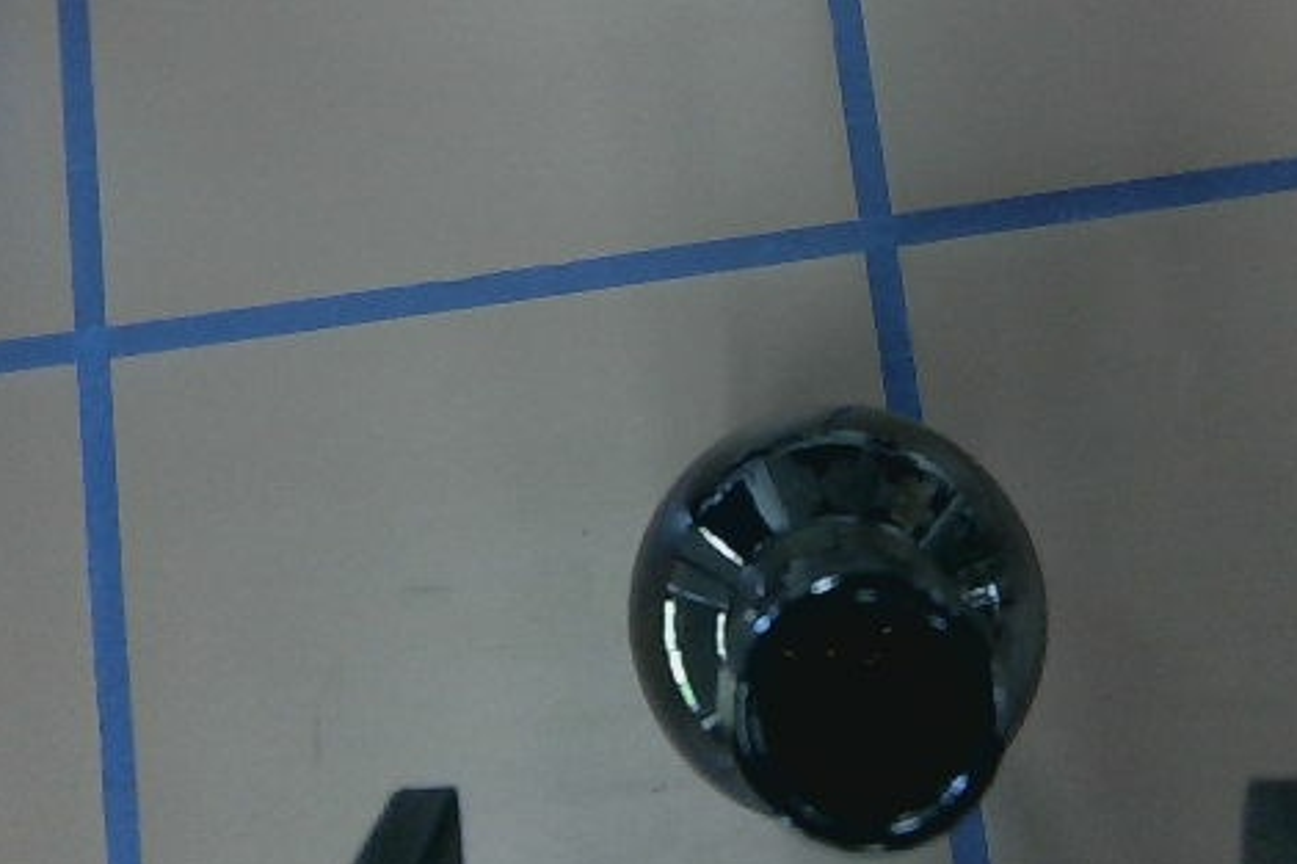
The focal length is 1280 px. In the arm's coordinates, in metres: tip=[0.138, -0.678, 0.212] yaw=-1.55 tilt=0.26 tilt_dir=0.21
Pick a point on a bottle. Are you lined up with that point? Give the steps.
Bottle: pixel (837, 583)
Going straight down, the gripper lands at: (826, 660)
Offset right in the image ≈ 0.000 m
Offset up in the image ≈ 0.030 m
Image right, in the arm's axes = (cos(yaw), sin(yaw)) = (cos(-1.55), sin(-1.55)) = (0.021, -1.000)
Image up, in the arm's axes = (-sin(yaw), cos(yaw)) = (1.000, 0.021)
Move = offset right × image right + offset up × image up = 0.000 × (0.021, -1.000) + 0.030 × (1.000, 0.021) = (0.030, 0.001) m
Goal = tip + move = (0.138, -0.678) + (0.030, 0.001) = (0.168, -0.677) m
Distance to move = √(0.030² + 0.001²) = 0.030 m
Lined up (within 0.02 m)? 0.030 ≥ 0.02, so no
